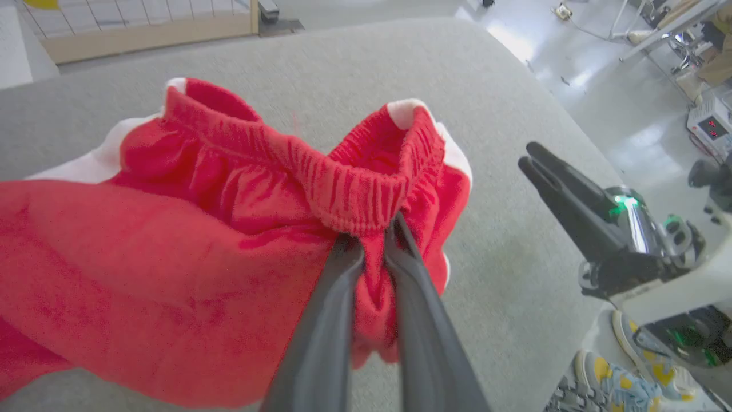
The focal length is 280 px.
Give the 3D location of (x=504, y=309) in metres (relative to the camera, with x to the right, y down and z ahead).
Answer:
(0.138, 0.113, 0.271)

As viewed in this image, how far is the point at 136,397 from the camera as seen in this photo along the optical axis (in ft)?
0.486

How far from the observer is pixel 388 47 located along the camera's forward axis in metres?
0.365

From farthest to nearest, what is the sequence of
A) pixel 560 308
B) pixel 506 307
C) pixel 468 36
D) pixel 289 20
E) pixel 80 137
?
pixel 289 20, pixel 468 36, pixel 560 308, pixel 506 307, pixel 80 137

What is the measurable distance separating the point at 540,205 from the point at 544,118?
178 mm

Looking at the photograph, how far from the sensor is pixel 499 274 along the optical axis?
11.05 inches

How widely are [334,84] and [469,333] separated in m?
0.278

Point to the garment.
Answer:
[189,245]

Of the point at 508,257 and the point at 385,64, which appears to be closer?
the point at 508,257

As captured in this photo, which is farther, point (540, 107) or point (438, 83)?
point (540, 107)

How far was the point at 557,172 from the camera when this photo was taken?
23.4 centimetres

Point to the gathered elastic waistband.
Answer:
(349, 188)

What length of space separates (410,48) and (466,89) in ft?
0.315

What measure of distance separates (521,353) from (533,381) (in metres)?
0.026

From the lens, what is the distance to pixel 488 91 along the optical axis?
0.403 m

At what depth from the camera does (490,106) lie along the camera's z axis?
388 mm

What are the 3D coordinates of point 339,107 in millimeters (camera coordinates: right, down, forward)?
(-26, -89, 286)

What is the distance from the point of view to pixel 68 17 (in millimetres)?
541

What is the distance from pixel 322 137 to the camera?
262 mm
